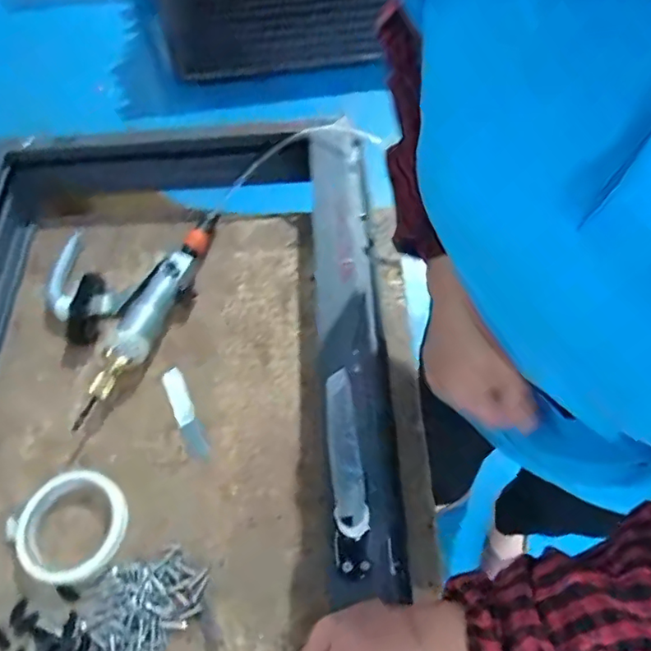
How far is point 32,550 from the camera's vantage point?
0.475 meters

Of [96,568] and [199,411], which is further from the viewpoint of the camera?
[199,411]

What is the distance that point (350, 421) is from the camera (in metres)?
0.406

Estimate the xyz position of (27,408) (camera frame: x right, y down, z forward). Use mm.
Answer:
(-321, 90, 574)

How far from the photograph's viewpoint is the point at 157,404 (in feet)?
1.855

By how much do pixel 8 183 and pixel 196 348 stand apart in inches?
13.18

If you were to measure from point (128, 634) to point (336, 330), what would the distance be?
0.319 m

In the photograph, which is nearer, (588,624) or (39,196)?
(588,624)

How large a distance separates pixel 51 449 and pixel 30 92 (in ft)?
2.822

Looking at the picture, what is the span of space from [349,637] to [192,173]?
0.576m

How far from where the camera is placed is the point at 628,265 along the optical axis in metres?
0.232

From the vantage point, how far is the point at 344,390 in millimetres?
421

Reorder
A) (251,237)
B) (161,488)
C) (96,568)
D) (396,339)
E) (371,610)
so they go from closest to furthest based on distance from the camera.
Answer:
1. (371,610)
2. (96,568)
3. (161,488)
4. (396,339)
5. (251,237)

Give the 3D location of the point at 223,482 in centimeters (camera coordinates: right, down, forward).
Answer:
(-10.0, 15.2, 51.9)

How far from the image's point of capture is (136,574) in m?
0.473

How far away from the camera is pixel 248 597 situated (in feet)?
1.536

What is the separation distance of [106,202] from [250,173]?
199 mm

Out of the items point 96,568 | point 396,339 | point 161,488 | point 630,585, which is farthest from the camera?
point 396,339

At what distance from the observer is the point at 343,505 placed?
1.281 feet

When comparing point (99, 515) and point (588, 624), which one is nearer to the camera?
point (588, 624)

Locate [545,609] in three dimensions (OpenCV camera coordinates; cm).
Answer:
(13.2, 17.1, 32.1)

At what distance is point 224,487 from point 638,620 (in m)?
0.352

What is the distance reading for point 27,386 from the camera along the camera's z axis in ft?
1.906
